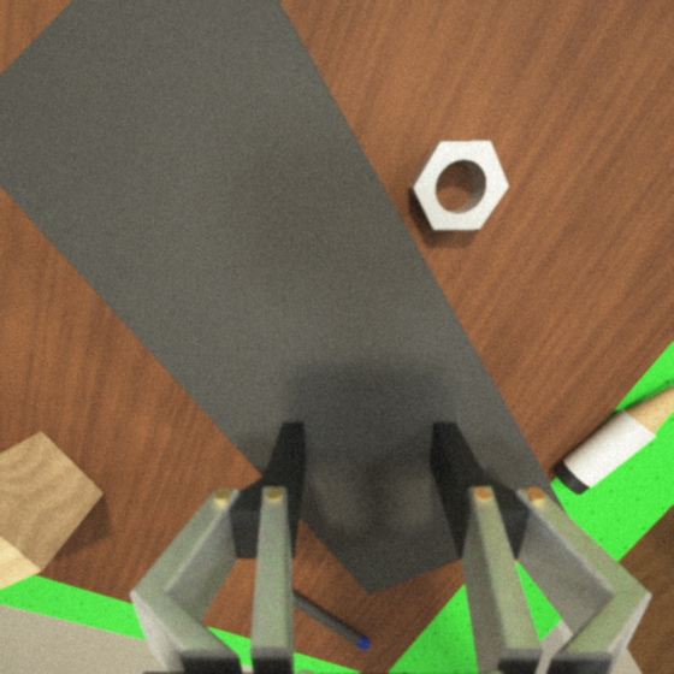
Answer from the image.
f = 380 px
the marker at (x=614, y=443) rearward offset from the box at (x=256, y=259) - 7.3 centimeters
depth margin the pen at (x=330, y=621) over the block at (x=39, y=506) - 6.7 centimeters
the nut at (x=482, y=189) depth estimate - 15.4 centimeters
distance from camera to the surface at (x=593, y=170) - 16.1 centimeters
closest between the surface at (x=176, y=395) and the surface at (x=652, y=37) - the surface at (x=652, y=37)
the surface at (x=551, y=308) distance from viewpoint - 18.4 centimeters
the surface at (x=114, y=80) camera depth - 10.5 centimeters
